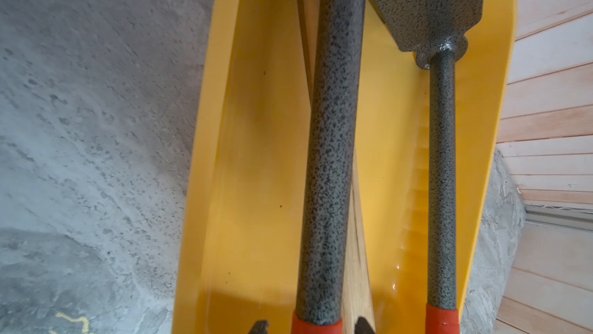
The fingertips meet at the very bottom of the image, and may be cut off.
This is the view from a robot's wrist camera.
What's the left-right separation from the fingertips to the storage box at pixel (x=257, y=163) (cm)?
left 3.7 centimetres

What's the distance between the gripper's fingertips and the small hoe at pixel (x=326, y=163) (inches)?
~2.5 inches

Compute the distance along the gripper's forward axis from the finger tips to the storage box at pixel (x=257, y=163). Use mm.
~95 millimetres

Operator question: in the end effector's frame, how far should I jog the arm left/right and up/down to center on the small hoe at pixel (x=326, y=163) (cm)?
right 0.7 centimetres and up 5.4 centimetres

